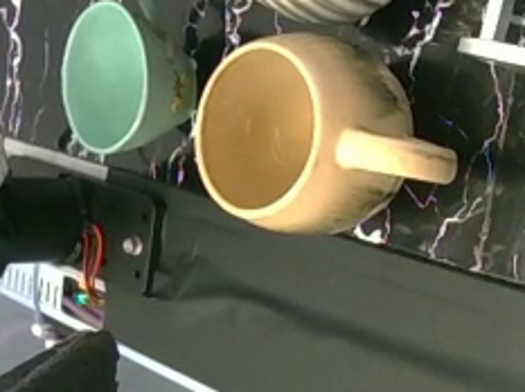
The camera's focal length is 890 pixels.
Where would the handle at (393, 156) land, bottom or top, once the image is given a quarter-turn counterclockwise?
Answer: top
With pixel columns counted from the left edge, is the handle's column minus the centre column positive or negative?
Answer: positive
